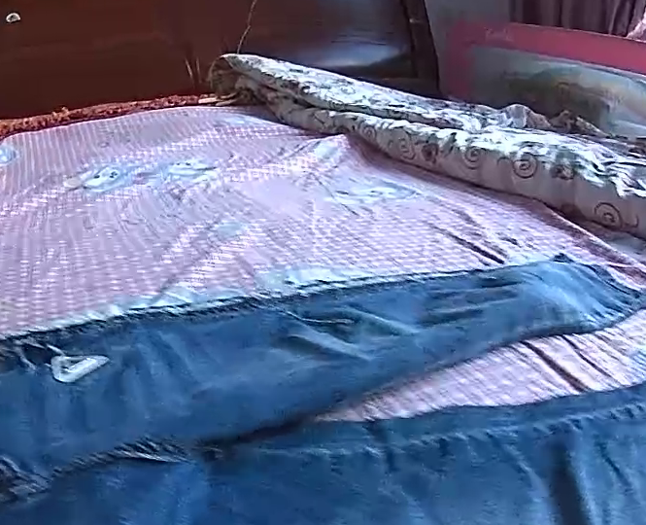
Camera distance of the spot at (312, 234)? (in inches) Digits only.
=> 28.3
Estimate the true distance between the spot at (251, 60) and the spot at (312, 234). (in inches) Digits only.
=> 44.3
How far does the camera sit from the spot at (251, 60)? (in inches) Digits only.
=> 66.0
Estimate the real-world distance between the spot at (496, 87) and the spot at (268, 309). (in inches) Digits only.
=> 72.9
